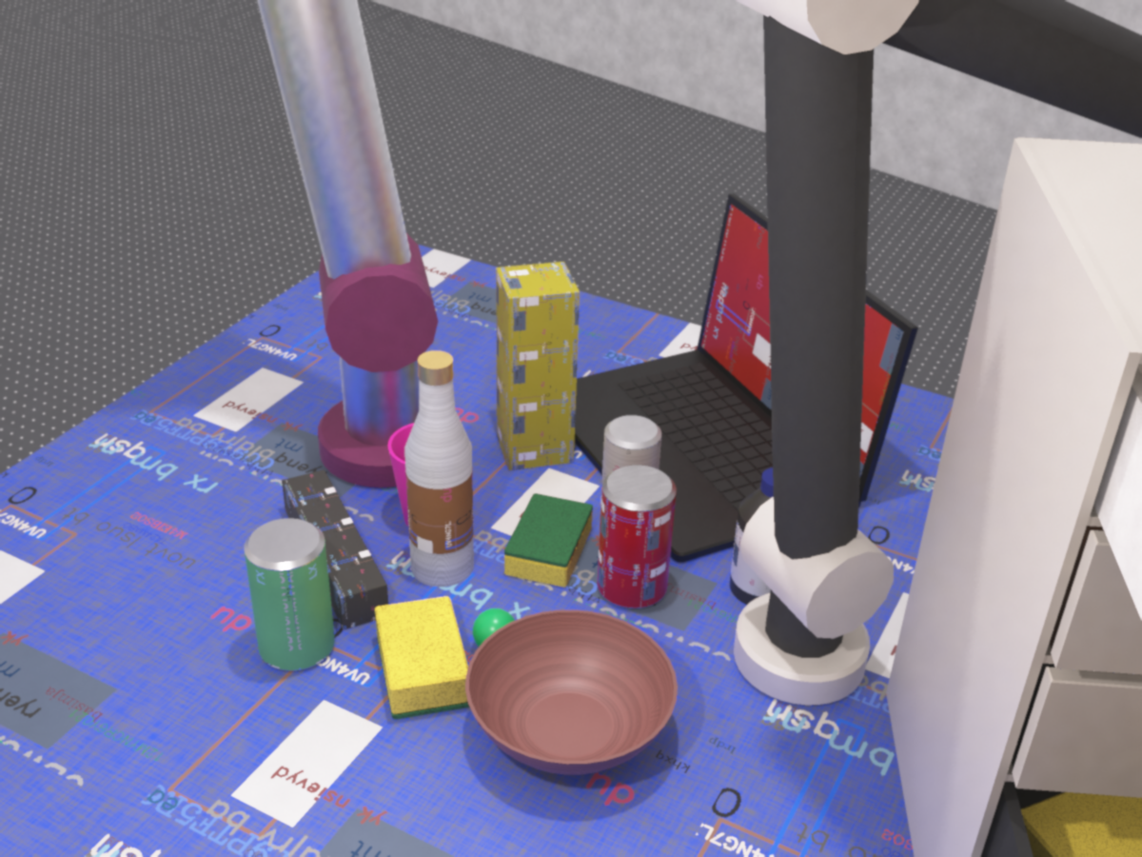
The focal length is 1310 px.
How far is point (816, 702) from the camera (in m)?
1.11
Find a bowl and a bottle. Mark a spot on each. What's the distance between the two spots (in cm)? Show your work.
Bowl: at (571, 690), depth: about 112.0 cm
Bottle: at (439, 480), depth: about 116.1 cm
Gap in the image plane: about 21.3 cm
Depth gap = 116.1 - 112.0 = 4.1 cm
Total distance = sqrt(gap in the image plane^2 + depth gap^2) = sqrt(21.3^2 + 4.1^2) = 21.7 cm
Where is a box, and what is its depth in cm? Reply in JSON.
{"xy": [343, 548], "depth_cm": 121.1}
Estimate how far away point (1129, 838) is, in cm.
83.0
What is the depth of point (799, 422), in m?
0.97
